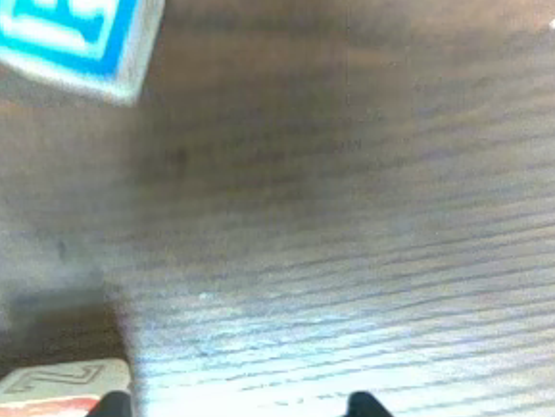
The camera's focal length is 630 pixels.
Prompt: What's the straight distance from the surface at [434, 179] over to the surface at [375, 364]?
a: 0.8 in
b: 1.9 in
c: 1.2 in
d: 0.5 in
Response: b

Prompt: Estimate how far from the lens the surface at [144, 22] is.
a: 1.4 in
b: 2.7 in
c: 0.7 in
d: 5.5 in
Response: d

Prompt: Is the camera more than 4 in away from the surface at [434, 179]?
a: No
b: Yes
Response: b

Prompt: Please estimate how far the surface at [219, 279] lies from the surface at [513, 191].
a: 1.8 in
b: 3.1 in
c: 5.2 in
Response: b

